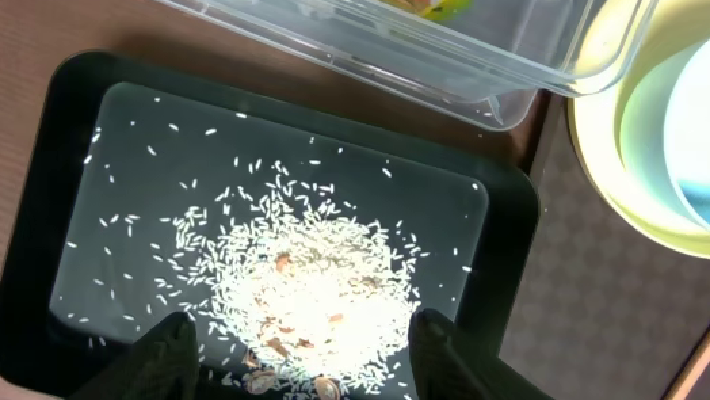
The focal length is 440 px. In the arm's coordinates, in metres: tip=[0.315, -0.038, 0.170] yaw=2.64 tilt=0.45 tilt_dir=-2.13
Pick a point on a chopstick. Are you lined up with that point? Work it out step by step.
Chopstick: pixel (691, 373)
Where the gripper would land: (287, 231)
Error right in the image ≈ 0.254 m
Error up in the image ≈ -0.085 m
Image right, in the arm's axes = (cos(yaw), sin(yaw)) = (cos(2.64), sin(2.64)) = (-0.877, 0.481)
Image up, in the arm's axes = (-sin(yaw), cos(yaw)) = (-0.481, -0.877)
Move = error right × image right + error up × image up = 0.254 × (-0.877, 0.481) + (-0.085) × (-0.481, -0.877) = (-0.182, 0.197) m
Goal = tip + move = (0.315, -0.038) + (-0.182, 0.197) = (0.133, 0.159) m
Distance to move = √((-0.182)² + 0.197²) = 0.268 m
Lined up (within 0.02 m)? 0.268 ≥ 0.02, so no
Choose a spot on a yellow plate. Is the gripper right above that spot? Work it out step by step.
Yellow plate: pixel (691, 15)
Where the gripper would land: (287, 231)
Error right in the image ≈ 0.241 m
Error up in the image ≈ 0.134 m
Image right, in the arm's axes = (cos(yaw), sin(yaw)) = (cos(2.64), sin(2.64)) = (-0.877, 0.481)
Image up, in the arm's axes = (-sin(yaw), cos(yaw)) = (-0.481, -0.877)
Move = error right × image right + error up × image up = 0.241 × (-0.877, 0.481) + 0.134 × (-0.481, -0.877) = (-0.276, -0.002) m
Goal = tip + move = (0.315, -0.038) + (-0.276, -0.002) = (0.039, -0.040) m
Distance to move = √((-0.276)² + (-0.002)²) = 0.276 m
Lined up (within 0.02 m)? 0.276 ≥ 0.02, so no
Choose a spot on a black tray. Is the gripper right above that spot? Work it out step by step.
Black tray: pixel (472, 197)
Where the gripper would land: (287, 231)
Error right in the image ≈ 0.113 m
Error up in the image ≈ 0.022 m
Image right, in the arm's axes = (cos(yaw), sin(yaw)) = (cos(2.64), sin(2.64)) = (-0.877, 0.481)
Image up, in the arm's axes = (-sin(yaw), cos(yaw)) = (-0.481, -0.877)
Move = error right × image right + error up × image up = 0.113 × (-0.877, 0.481) + 0.022 × (-0.481, -0.877) = (-0.110, 0.035) m
Goal = tip + move = (0.315, -0.038) + (-0.110, 0.035) = (0.205, -0.003) m
Distance to move = √((-0.110)² + 0.035²) = 0.115 m
Lined up (within 0.02 m)? 0.115 ≥ 0.02, so no
